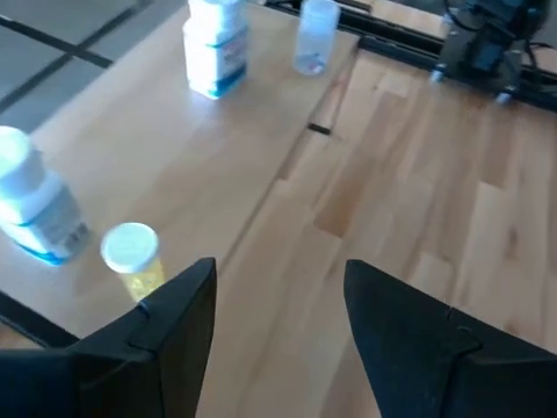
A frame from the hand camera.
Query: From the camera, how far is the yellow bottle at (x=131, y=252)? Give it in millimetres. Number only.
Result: 179
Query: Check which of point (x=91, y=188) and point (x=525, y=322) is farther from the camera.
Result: point (x=525, y=322)
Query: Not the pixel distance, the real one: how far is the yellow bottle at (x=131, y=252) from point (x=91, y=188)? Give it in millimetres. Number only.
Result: 118
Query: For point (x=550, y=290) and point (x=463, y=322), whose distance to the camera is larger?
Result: point (x=550, y=290)
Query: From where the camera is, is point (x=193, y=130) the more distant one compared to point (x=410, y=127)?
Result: no
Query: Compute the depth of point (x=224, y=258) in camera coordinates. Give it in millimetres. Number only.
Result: 250
